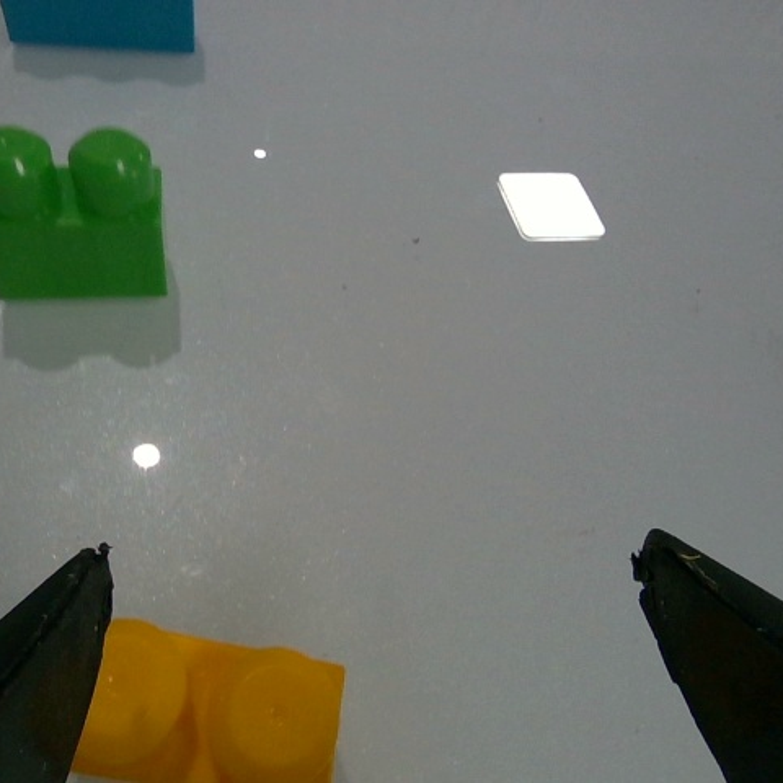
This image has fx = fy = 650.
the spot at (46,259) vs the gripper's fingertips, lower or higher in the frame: Higher
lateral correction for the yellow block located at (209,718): Left
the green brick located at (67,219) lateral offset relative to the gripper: 86 mm left
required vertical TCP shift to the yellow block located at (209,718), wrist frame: 49 mm down
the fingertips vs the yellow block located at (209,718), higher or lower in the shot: Higher
